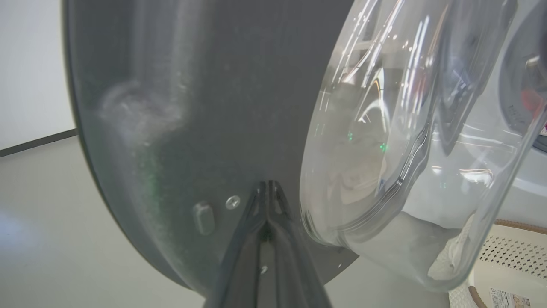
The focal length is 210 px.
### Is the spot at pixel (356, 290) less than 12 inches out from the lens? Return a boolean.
False

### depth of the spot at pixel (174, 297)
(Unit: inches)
18.5 inches

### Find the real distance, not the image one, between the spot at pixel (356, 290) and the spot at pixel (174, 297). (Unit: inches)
16.1 inches

